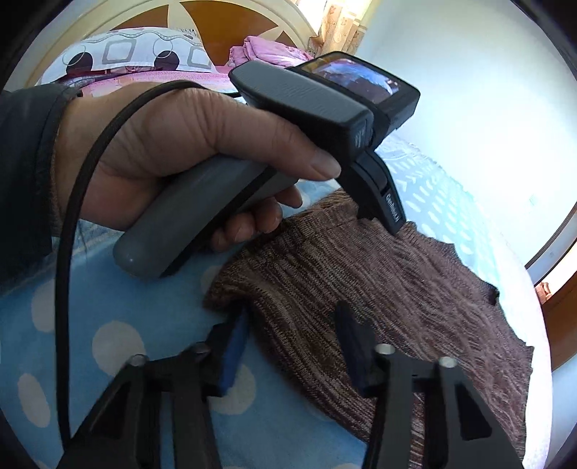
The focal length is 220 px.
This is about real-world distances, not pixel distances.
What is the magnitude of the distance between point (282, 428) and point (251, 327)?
5.4 centimetres

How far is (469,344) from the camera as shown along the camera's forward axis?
145 millimetres

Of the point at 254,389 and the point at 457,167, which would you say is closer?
the point at 254,389

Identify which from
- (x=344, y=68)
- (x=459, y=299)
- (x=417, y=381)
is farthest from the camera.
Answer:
(x=459, y=299)

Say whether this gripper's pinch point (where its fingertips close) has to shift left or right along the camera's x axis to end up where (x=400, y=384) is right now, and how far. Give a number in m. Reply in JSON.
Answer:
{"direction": "right", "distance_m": 0.033}

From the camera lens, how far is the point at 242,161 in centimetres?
8.8

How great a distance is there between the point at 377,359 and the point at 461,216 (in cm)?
55.9

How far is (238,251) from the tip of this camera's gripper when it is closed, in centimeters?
4.7

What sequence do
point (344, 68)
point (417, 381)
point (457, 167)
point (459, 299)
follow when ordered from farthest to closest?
point (457, 167)
point (459, 299)
point (344, 68)
point (417, 381)

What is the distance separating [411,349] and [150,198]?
179 mm

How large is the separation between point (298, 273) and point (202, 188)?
7.6 cm

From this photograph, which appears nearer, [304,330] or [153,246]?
[153,246]

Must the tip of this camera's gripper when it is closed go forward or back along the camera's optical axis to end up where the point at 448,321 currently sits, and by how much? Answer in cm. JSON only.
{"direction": "forward", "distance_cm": 2.9}

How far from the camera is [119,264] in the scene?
0.081 m

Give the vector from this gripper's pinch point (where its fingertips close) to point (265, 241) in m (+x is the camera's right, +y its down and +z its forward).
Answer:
(-0.017, -0.041, 0.013)

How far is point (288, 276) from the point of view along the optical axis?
0.430 ft

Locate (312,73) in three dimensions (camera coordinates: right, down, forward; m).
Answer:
(0.014, -0.110, 0.106)

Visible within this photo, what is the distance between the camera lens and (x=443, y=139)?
4.853ft

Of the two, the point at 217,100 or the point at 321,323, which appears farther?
the point at 321,323

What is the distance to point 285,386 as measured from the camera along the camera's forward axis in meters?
0.090

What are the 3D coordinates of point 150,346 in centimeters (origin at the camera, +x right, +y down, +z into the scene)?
(-6.3, 4.4, 7.8)

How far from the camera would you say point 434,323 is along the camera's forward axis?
150 millimetres

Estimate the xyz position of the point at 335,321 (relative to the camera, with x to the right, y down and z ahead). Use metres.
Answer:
(0.023, 0.038, 0.110)

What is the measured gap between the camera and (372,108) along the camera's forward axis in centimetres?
9.5

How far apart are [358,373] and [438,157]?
220.6cm

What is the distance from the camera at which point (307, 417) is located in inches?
3.23

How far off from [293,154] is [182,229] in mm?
56
